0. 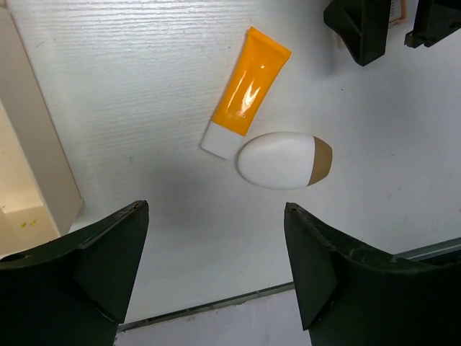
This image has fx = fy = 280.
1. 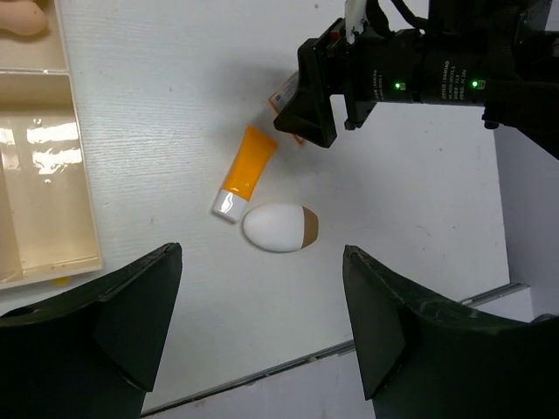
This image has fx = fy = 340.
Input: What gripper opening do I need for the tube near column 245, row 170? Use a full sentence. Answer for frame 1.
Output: The width of the tube near column 245, row 170 is 3.7 cm.
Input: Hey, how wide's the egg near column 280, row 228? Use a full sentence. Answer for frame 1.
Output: The egg near column 280, row 228 measures 6.2 cm across.
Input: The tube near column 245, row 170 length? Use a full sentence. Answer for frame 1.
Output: The longest visible dimension of the tube near column 245, row 170 is 11.9 cm.
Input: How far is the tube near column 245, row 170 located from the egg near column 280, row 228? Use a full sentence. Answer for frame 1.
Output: The real-world distance between the tube near column 245, row 170 and the egg near column 280, row 228 is approximately 8.1 cm.
